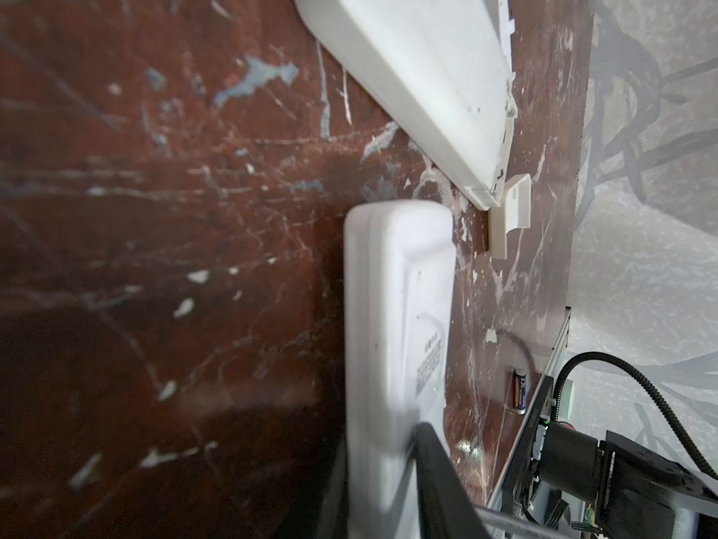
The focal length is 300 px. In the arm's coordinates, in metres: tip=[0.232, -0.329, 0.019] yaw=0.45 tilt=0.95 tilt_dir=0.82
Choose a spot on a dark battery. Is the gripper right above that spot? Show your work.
Dark battery: pixel (519, 380)
Spot straight below the gripper: (350, 427)
Gap right in the picture ~ 0.217 m
Gap up in the picture ~ -0.077 m, after correcting for the viewing angle (in raw pixels, the point is above the landing spot)
Picture right, in the arm's axes = (cos(yaw), sin(yaw)) = (cos(0.45), sin(0.45)) = (0.900, 0.435)
Picture up, in the arm's axes = (-sin(yaw), cos(yaw)) = (-0.435, 0.900)
Move = gap right * picture right + gap up * picture up = 0.217 * (0.900, 0.435) + (-0.077) * (-0.435, 0.900) = (0.229, 0.025) m
New position = tip + move = (0.232, -0.329) + (0.229, 0.025) = (0.461, -0.304) m
Distance to move = sqrt(0.229**2 + 0.025**2) = 0.230 m
Lined up (within 0.02 m)? 0.230 >= 0.02, so no
